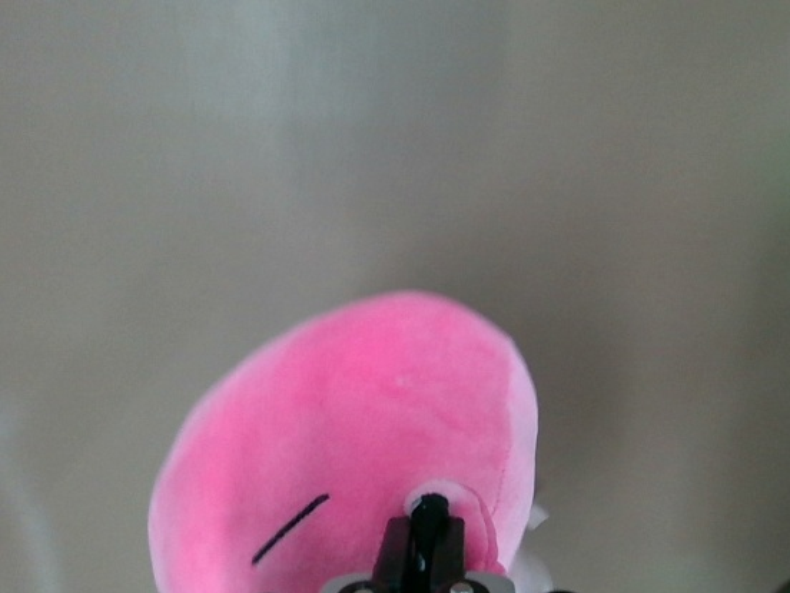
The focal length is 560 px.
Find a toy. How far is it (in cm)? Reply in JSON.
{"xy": [392, 400], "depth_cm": 19.8}
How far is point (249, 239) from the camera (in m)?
0.520
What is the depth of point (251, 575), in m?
0.174
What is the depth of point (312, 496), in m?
0.186
